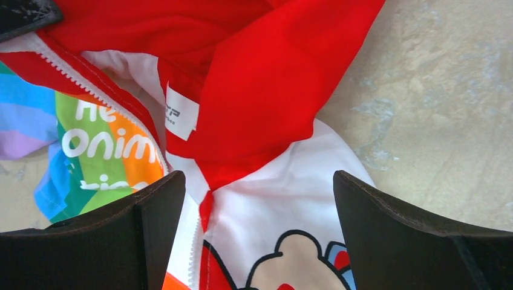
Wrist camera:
**Tell me the along-axis distance from the gripper's tips to the zipper teeth at (42, 48). Give it in cm.**
7.8 cm

**For alignment with the zipper teeth at (42, 48), is a rightward move of the end effector required? Return a boolean.**
False

